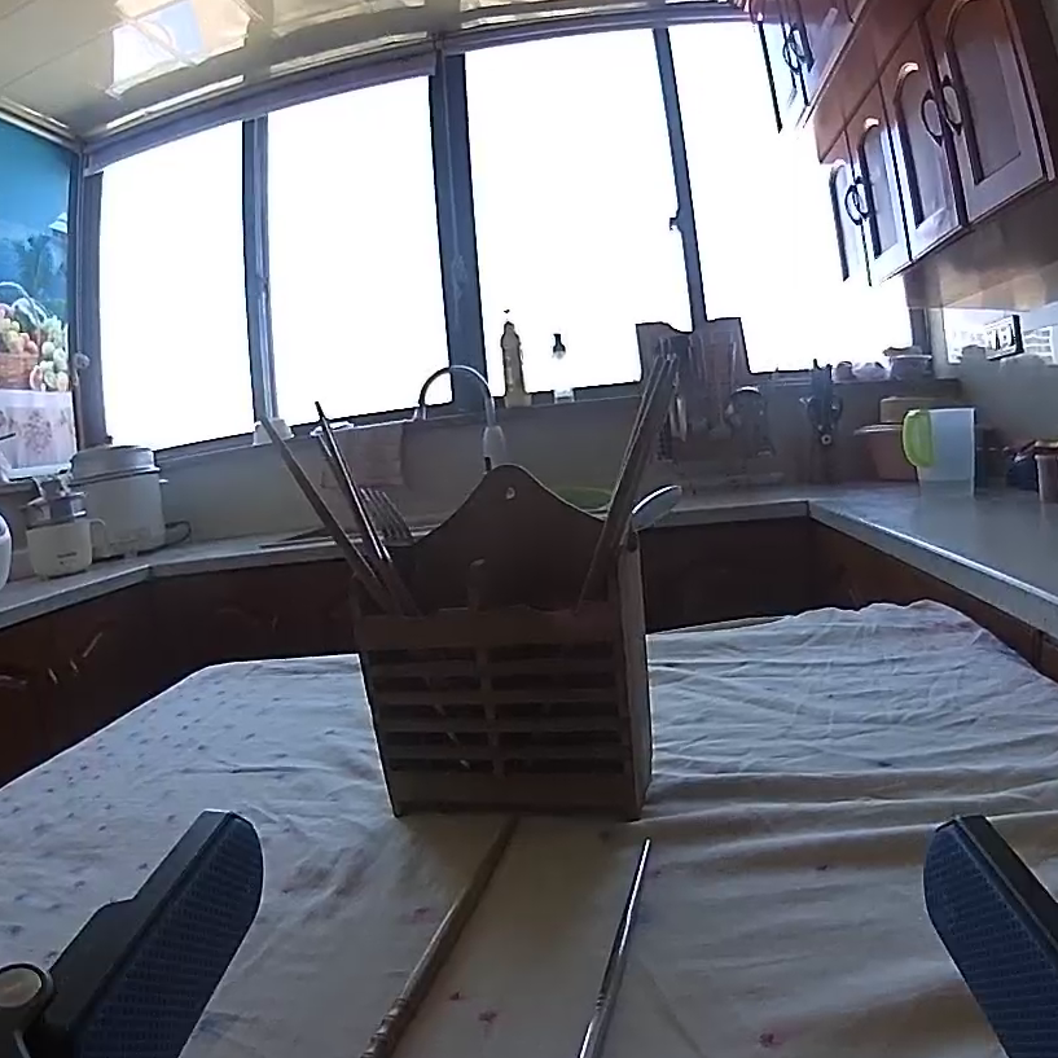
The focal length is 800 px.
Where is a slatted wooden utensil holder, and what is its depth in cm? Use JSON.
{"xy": [509, 699], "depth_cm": 40.7}
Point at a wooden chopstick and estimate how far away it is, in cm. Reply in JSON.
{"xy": [387, 1032], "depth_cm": 23.9}
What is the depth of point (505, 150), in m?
2.134
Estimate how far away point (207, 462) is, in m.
2.175
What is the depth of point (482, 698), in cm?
41.0
